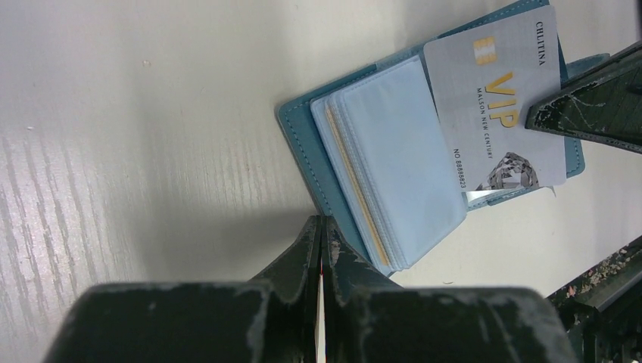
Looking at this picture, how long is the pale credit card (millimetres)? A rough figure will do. 82 millimetres
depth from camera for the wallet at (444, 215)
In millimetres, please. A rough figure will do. 169 millimetres
